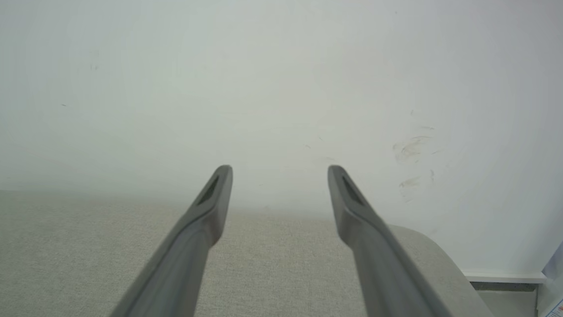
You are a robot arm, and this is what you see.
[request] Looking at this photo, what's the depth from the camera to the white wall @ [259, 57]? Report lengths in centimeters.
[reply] about 50 centimeters
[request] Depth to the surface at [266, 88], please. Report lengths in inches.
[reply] about 21 inches
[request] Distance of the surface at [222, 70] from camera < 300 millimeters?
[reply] no
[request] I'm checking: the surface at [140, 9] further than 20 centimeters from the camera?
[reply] yes
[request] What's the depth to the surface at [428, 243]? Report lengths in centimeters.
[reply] about 47 centimeters
